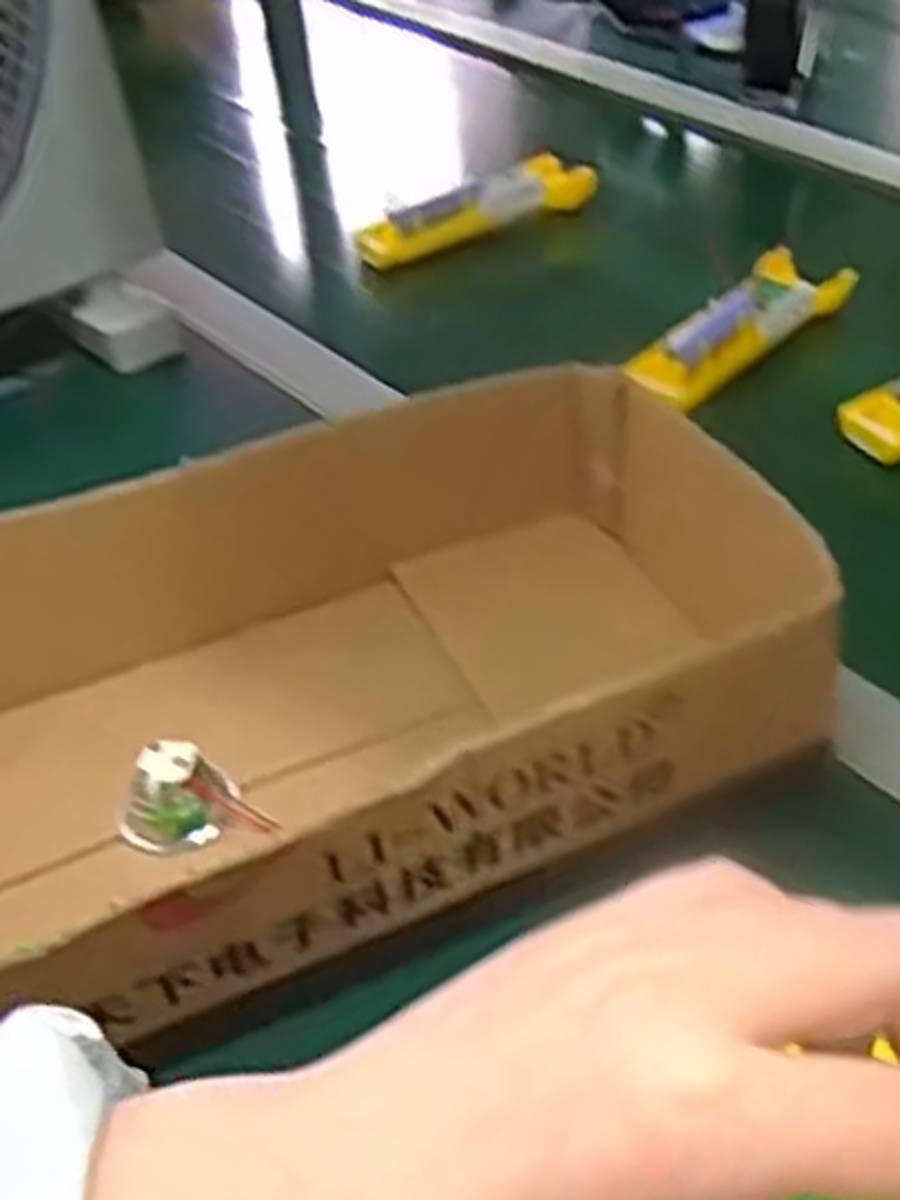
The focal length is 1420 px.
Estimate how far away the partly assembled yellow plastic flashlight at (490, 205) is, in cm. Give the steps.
Opposite edges: (355, 248), (596, 171)
Physical size: about 16.7 cm
Apparent size = sqrt((596 - 355)^2 + (248 - 171)^2) = 253 px
Depth = focal length * physical size / apparent size = 1420 * 16.7 / 253 = 93.7 cm
